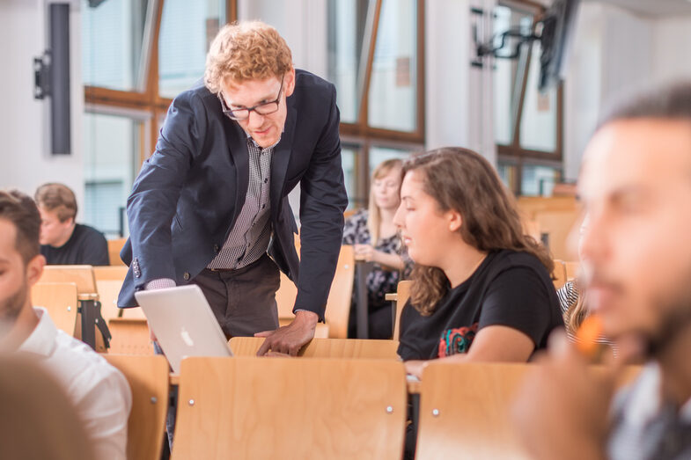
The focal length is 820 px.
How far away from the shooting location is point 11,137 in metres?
5.85

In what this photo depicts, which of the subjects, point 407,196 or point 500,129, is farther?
point 500,129

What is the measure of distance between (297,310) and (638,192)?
70.0 inches

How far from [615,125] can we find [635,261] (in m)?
0.11

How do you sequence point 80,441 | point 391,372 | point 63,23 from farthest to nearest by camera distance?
point 63,23 → point 391,372 → point 80,441

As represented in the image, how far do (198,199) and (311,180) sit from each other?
34cm

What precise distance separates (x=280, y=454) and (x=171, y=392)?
0.28m

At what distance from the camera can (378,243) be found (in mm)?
4676

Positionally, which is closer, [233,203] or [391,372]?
[391,372]

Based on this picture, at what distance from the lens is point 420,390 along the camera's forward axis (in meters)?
1.67

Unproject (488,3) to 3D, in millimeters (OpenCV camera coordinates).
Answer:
(1642, -2615, 9477)

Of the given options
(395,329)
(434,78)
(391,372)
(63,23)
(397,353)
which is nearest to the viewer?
(391,372)

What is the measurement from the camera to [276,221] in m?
2.29

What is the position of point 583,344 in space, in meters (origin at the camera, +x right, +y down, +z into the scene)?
(0.17, 0.08, 0.59)

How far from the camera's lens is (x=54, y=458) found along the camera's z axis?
0.48m

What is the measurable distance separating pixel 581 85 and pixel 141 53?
7.41m

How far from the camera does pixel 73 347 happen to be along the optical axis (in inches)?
58.6

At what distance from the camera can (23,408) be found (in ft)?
1.57

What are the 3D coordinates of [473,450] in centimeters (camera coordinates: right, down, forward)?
(25, 44, 163)

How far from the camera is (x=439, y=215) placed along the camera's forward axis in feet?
6.31

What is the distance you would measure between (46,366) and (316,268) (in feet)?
5.88

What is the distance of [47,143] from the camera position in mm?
5859
